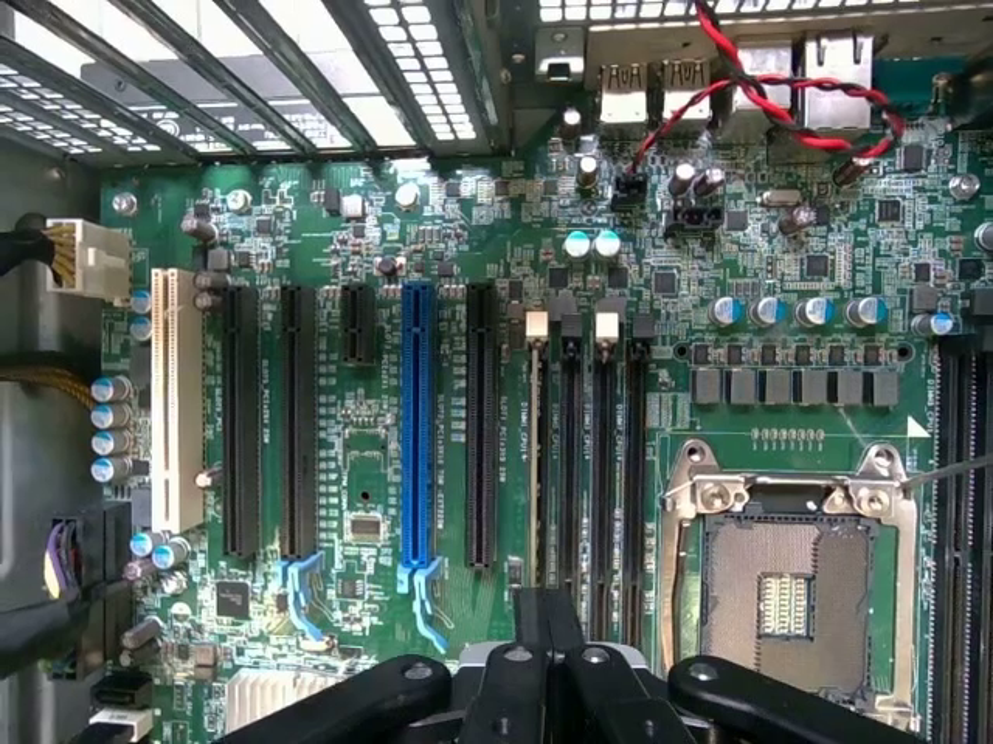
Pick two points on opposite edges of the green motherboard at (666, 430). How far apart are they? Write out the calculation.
Physical size ≈ 23.8 cm
Edges: (204, 438), (938, 426)
Size in the image = √((938 − 204)² + (438 − 426)²) = 734 px
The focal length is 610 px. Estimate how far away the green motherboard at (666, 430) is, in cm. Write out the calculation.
Depth = focal length × physical size / size in the image = 610 × 23.8 / 734 = 19.8 cm
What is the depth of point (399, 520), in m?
0.20
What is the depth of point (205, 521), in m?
0.21
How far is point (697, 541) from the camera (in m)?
0.19
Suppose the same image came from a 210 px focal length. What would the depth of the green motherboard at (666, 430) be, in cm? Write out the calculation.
Depth = focal length × physical size / size in the image = 210 × 23.8 / 734 = 6.8 cm
